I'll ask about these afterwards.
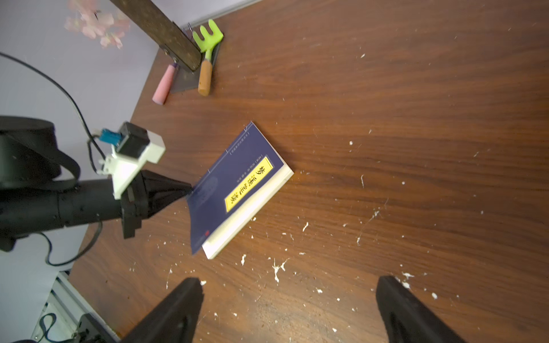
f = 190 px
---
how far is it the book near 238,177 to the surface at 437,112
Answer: 11.4 inches.
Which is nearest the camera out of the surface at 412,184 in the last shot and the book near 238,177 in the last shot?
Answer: The surface at 412,184 in the last shot.
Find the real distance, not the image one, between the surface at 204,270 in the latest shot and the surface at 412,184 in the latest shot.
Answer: 12.6 inches.
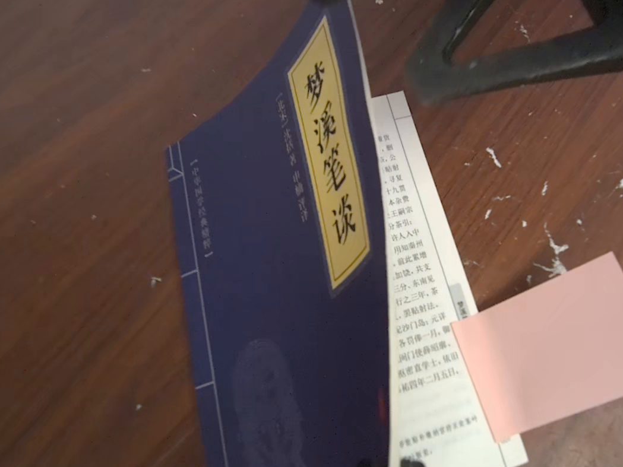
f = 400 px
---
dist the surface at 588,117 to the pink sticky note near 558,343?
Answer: 4.7 inches.
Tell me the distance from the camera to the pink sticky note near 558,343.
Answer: 6.6 inches.
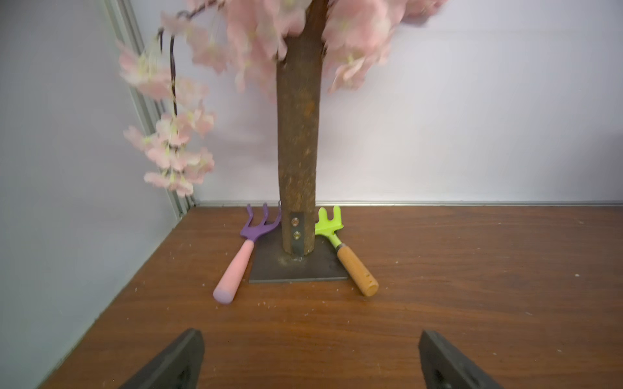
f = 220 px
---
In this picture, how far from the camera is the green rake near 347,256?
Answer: 12.1 inches.
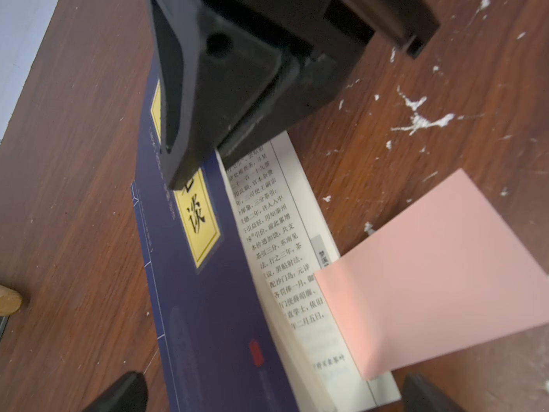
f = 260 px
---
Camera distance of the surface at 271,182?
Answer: 6.4 inches.
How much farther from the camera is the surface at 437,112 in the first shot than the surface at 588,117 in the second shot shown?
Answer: 1.4 inches.
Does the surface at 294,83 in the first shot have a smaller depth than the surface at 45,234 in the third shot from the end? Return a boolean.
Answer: False
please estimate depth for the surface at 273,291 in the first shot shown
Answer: 10.0 inches.
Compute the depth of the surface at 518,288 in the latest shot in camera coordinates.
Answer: 4.0 inches.
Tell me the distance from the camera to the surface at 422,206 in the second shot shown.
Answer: 7.7 inches.
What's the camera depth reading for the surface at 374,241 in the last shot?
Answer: 5.1 inches.
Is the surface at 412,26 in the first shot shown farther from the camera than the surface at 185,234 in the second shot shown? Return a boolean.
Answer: True
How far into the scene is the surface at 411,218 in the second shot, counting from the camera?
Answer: 7.7 inches.
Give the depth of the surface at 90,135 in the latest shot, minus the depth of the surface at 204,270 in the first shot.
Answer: -1.7 inches.
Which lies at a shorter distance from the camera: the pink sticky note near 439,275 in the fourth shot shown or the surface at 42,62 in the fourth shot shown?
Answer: The pink sticky note near 439,275 in the fourth shot shown.
